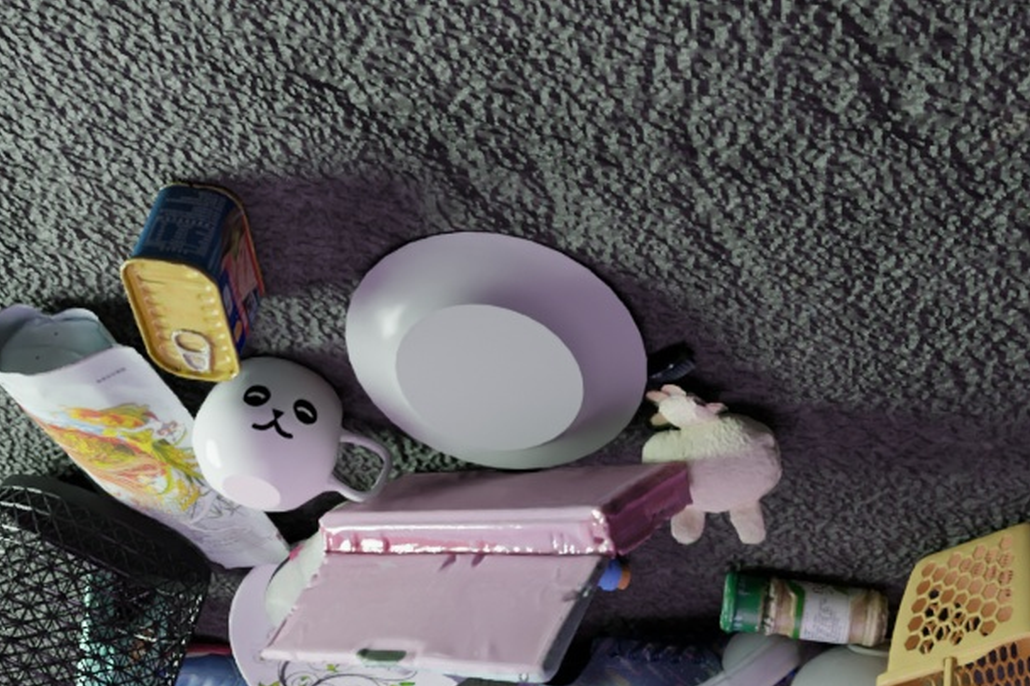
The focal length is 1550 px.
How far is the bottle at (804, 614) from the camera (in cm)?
105.1
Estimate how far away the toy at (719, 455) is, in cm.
91.4
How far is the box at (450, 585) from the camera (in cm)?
91.1
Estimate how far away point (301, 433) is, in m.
0.924
